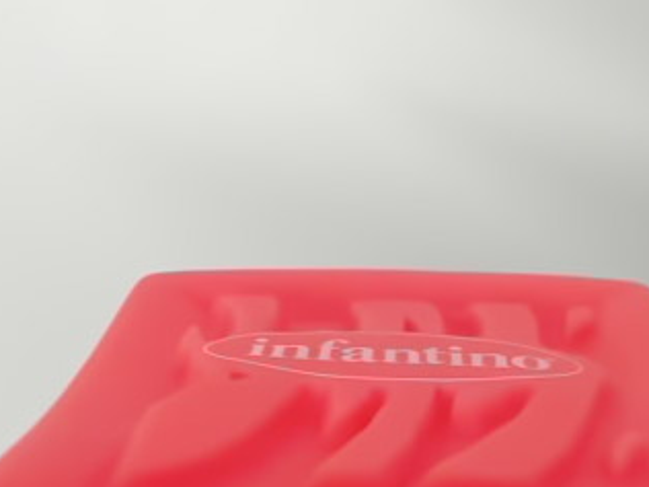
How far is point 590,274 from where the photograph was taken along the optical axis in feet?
0.816

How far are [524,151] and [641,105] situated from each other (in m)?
0.029

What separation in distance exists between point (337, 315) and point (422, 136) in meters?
0.144

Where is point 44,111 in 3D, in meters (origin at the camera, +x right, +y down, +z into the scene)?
(-0.064, -0.030, 0.250)

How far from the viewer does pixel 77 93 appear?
248 millimetres

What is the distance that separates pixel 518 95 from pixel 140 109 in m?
0.088

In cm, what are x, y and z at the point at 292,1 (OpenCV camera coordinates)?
(-0.7, -5.4, 23.9)

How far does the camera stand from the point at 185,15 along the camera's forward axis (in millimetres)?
242

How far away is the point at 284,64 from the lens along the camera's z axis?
24.3 centimetres

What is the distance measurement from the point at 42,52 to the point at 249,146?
51 mm

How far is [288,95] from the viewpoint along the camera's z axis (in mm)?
244

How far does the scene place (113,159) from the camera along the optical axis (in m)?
0.251

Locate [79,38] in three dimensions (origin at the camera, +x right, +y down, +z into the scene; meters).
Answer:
(-0.055, -0.046, 0.245)

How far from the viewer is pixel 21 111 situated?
0.251 m

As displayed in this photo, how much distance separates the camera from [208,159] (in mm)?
249

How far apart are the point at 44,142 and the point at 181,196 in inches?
1.32

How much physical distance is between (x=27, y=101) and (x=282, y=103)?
2.31 inches

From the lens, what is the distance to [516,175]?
9.60 inches
